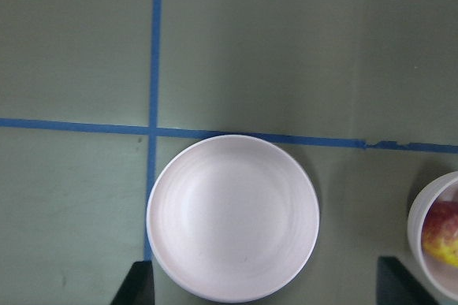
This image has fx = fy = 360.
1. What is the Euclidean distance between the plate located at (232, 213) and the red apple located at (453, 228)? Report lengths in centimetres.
24.5
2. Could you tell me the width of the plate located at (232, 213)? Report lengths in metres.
0.201
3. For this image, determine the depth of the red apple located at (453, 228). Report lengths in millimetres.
392
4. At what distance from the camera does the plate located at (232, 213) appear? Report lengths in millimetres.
447
